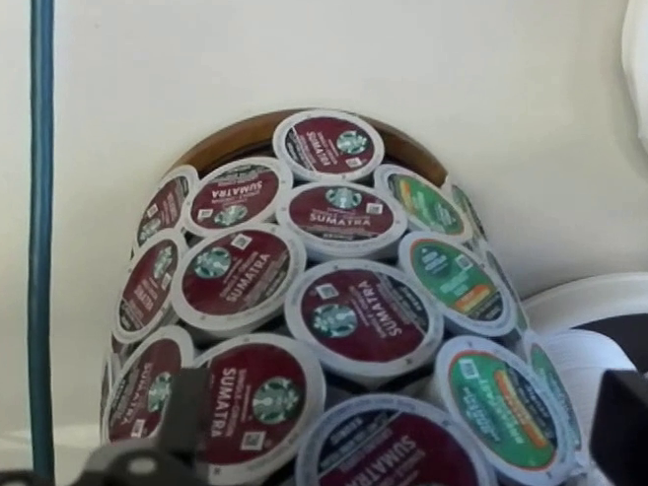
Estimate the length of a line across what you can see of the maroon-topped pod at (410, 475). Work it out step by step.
Physical size ~ 5.1 cm
Edges: (295, 480), (493, 472)
Size in the image = sqrt((493 - 295)**2 + (480 - 472)**2) = 198 px
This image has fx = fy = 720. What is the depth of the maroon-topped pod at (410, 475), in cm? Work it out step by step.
Depth = focal length * physical size / size in the image = 720 * 5.1 / 198 = 18.5 cm
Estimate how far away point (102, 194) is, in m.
0.395
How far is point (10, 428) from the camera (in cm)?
49.9
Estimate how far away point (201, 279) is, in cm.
26.2
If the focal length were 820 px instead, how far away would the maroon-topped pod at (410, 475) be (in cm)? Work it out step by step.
Depth = focal length * physical size / size in the image = 820 * 5.1 / 198 = 21.1 cm
